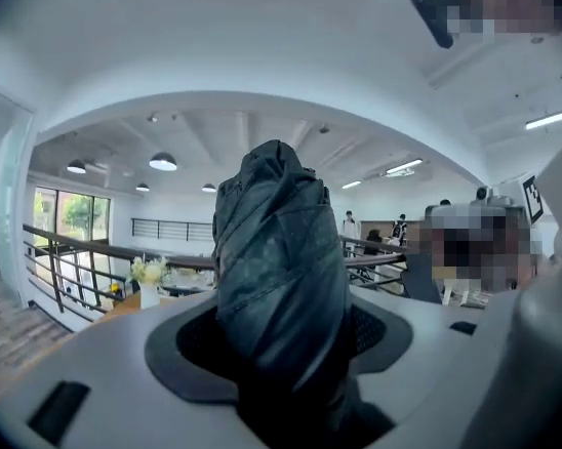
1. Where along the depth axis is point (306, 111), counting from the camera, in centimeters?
119.4 cm.
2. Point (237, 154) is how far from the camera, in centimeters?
567.5 cm.
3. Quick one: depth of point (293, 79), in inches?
40.5 in.
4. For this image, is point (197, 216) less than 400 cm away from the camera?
No.
